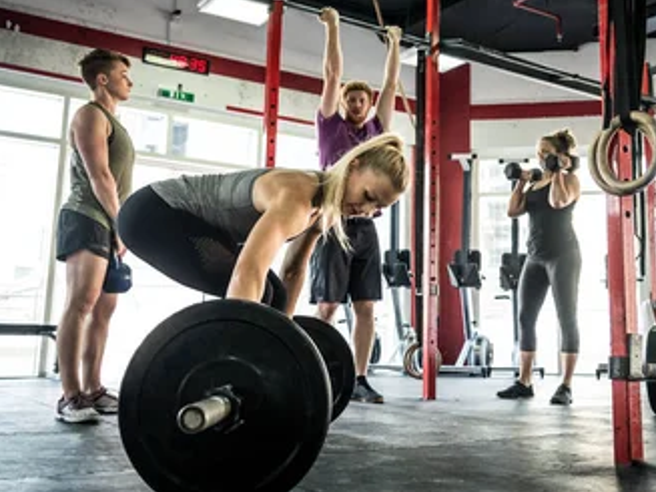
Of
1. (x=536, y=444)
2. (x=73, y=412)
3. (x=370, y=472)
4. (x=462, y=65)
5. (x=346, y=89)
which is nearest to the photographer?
(x=370, y=472)

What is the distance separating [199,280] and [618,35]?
51.0 inches

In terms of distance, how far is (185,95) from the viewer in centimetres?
766

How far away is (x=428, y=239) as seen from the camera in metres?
3.99

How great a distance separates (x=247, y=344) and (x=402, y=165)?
1.93 feet

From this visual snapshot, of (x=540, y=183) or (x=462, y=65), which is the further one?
(x=462, y=65)

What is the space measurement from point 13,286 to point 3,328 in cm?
123

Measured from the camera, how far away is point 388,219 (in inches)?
357

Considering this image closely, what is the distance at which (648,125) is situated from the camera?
1.76 meters

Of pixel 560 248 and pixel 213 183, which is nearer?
pixel 213 183

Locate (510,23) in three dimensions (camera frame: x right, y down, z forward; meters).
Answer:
(1.92, -2.34, 7.88)

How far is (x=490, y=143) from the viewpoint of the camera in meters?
8.77

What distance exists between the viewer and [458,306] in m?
8.71

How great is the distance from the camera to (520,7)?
7383mm

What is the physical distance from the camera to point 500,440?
7.78ft

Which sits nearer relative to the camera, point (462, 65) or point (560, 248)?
point (560, 248)

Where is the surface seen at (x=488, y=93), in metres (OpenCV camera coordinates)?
(1.87, -1.77, 8.80)

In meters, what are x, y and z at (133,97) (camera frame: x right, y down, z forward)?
(-1.81, -1.40, 7.42)

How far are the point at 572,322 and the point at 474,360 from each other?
3685 millimetres

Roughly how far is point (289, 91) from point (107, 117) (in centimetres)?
565

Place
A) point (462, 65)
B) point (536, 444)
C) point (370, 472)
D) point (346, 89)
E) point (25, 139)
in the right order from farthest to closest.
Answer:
point (462, 65) → point (25, 139) → point (346, 89) → point (536, 444) → point (370, 472)

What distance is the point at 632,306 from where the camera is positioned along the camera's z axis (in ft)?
6.51

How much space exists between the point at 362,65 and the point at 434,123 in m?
4.76
